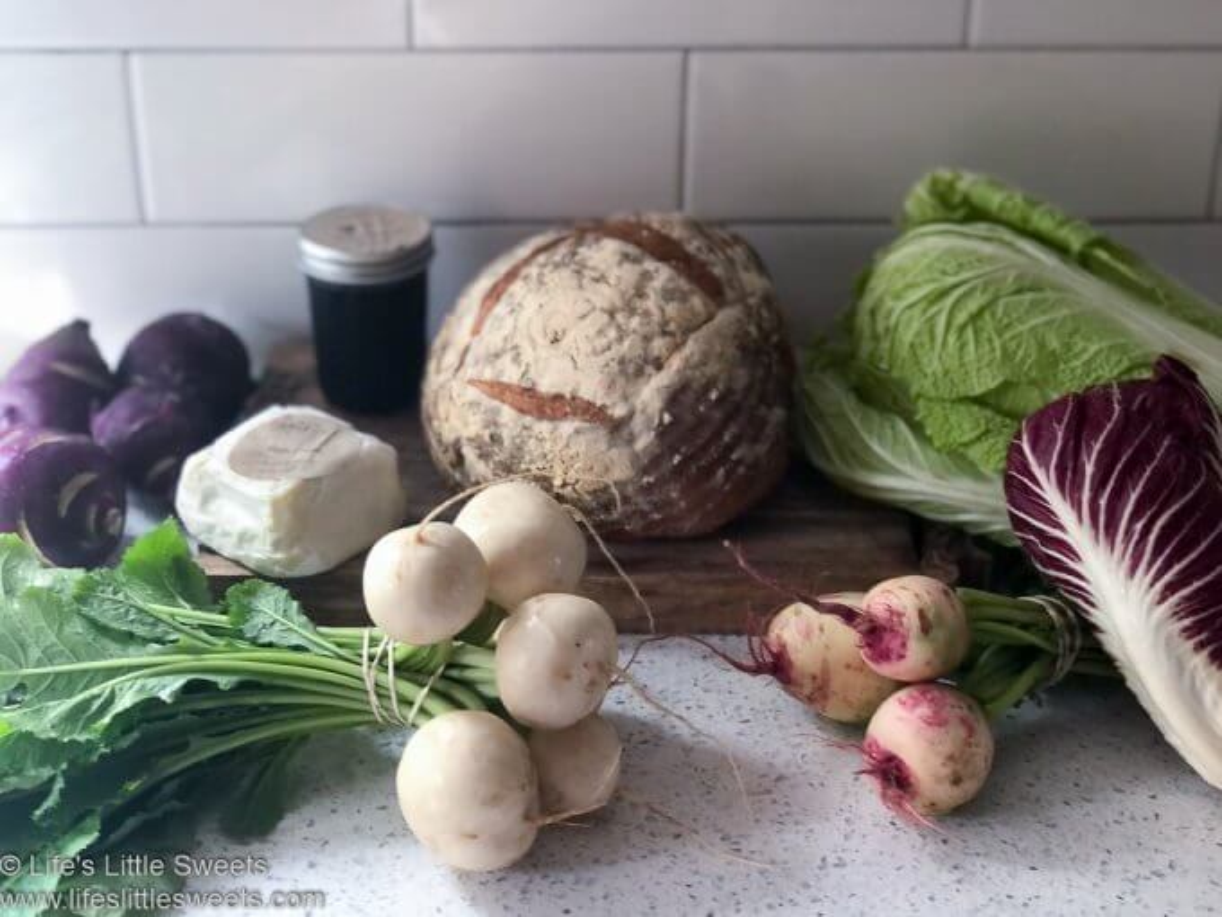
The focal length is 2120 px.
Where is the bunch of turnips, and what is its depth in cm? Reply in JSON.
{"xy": [920, 675], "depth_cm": 91.4}
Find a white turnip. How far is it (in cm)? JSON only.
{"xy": [469, 792], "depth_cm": 84.3}
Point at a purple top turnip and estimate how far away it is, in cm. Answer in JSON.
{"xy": [895, 623], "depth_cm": 90.9}
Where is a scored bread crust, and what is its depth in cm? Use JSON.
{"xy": [617, 373], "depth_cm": 99.6}
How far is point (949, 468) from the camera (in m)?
1.029
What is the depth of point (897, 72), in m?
1.145
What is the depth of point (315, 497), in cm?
98.0
